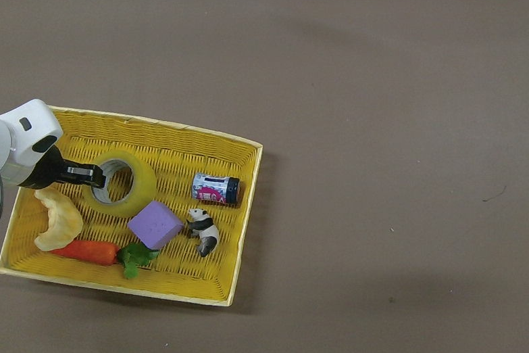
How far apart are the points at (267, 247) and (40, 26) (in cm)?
63.3
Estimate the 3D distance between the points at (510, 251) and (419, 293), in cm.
18.8
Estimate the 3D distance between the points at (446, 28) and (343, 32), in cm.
20.8
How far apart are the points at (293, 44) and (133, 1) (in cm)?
33.2
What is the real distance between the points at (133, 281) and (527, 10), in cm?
91.0
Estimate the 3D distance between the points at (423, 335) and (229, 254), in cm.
38.3
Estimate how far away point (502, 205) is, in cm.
87.9
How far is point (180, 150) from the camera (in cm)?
86.9
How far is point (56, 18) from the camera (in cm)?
92.4
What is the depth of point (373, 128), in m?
0.89
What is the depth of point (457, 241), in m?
0.87
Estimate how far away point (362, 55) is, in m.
0.92
